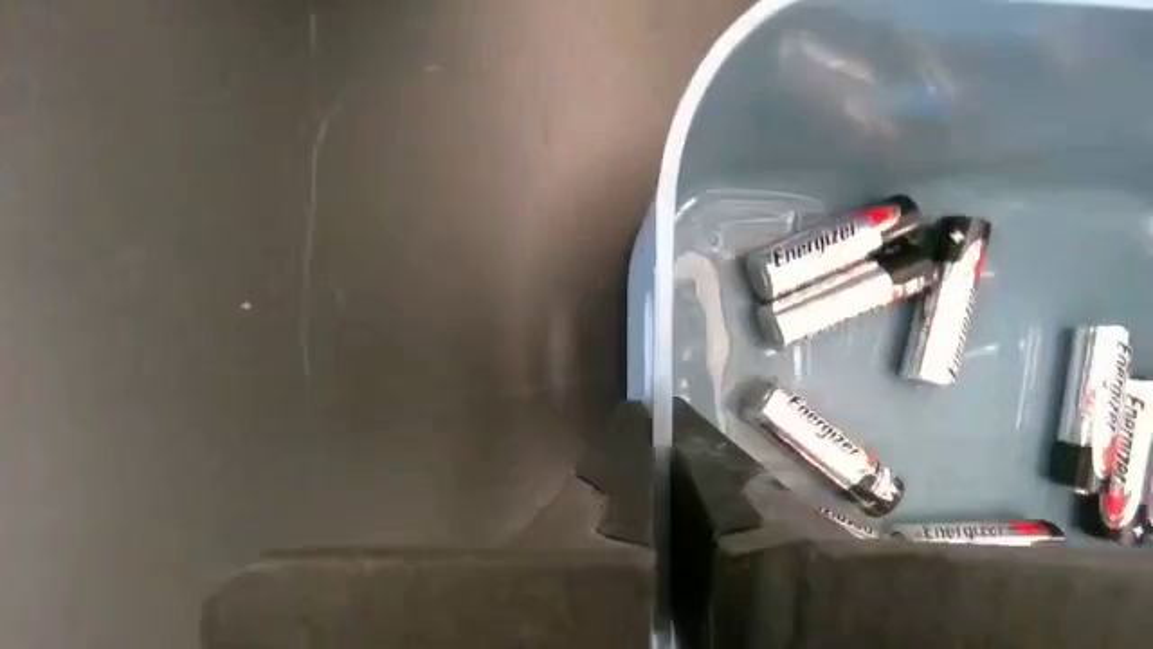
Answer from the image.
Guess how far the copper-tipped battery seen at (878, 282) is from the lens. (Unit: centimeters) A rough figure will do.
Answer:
16 cm
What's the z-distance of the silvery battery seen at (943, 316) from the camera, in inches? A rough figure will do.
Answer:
7 in
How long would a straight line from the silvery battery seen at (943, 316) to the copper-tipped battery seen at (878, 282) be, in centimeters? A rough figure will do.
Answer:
2 cm
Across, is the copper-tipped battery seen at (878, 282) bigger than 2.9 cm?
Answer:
no
